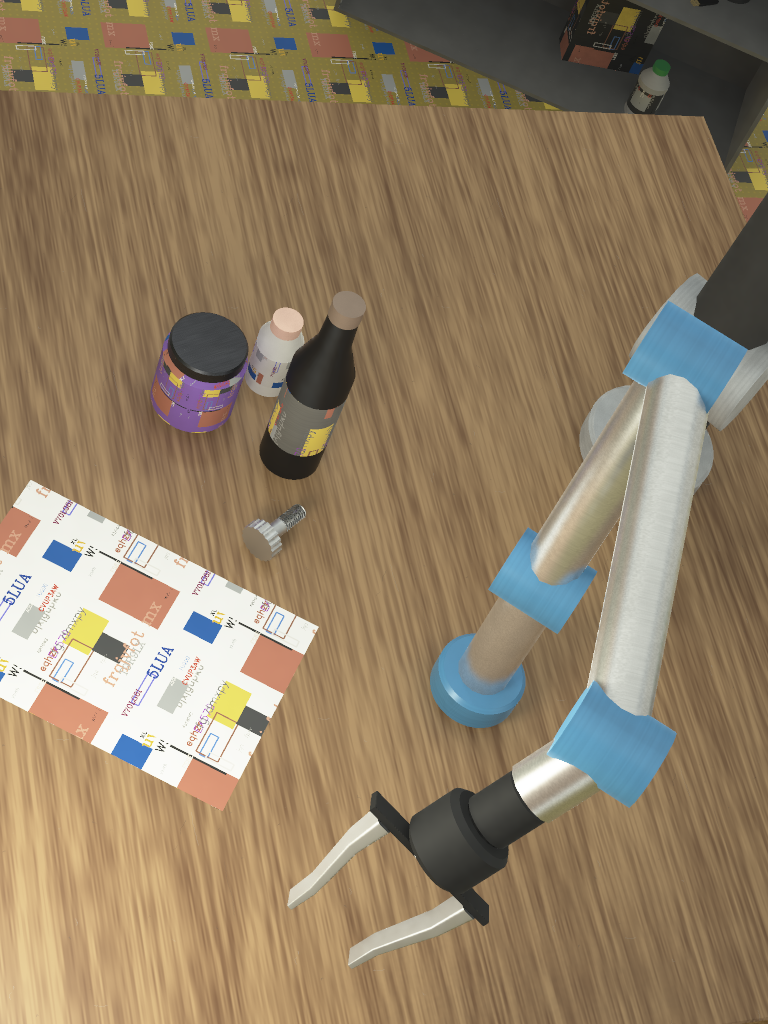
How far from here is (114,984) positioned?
4.906 ft

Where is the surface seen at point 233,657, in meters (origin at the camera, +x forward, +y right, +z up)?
(1.687, -0.135, -0.130)

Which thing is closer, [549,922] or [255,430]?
[549,922]

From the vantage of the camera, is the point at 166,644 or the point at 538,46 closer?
the point at 166,644

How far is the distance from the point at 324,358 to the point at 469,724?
13.97 inches

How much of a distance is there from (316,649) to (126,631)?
0.569ft

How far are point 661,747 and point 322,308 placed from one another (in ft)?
2.560

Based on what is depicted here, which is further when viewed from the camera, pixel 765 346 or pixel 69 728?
pixel 765 346

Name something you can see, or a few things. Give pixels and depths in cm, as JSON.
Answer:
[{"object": "bottle", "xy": [313, 393], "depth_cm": 170.1}, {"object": "jar", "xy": [199, 372], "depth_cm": 173.4}]

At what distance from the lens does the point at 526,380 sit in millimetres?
1962

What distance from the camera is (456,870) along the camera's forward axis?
53.08 inches

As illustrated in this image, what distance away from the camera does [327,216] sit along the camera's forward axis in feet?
6.606

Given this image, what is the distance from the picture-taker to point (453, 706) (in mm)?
1695

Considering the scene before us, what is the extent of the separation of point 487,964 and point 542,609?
0.306 meters

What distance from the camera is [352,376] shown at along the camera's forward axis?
5.613 feet

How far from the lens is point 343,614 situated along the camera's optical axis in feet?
5.720

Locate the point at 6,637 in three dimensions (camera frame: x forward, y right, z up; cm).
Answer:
(163.7, -32.8, -10.9)

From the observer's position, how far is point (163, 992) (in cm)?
150.2
